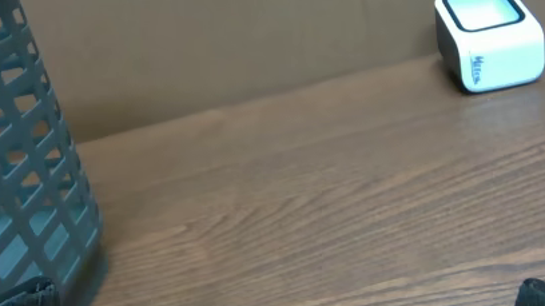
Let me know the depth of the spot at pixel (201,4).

Roughly 57.2 centimeters from the viewpoint.

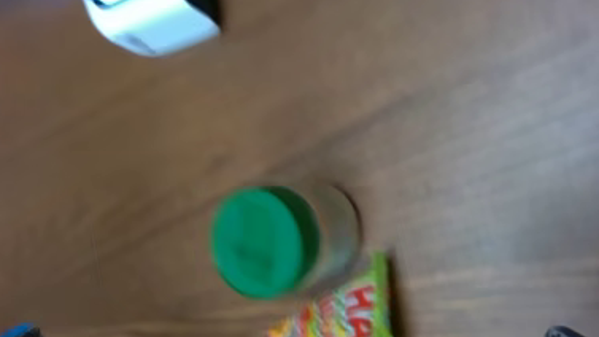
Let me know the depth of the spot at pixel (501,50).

Roughly 31.2 centimeters from the viewpoint.

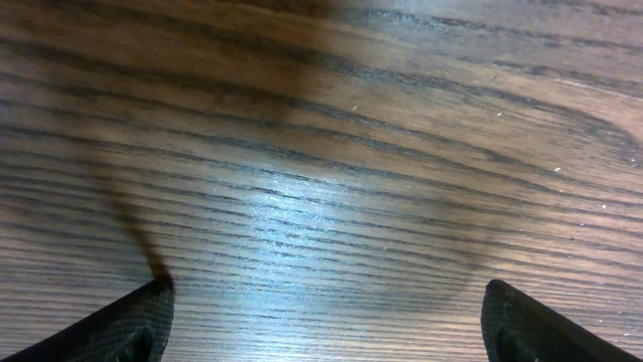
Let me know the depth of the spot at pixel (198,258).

Roughly 9.1 centimeters from the viewpoint.

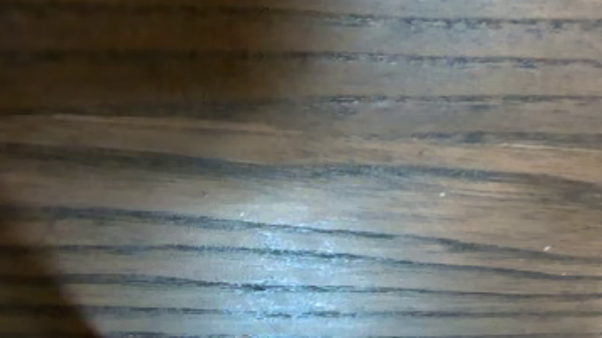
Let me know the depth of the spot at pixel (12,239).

Roughly 8.9 centimeters from the viewpoint.

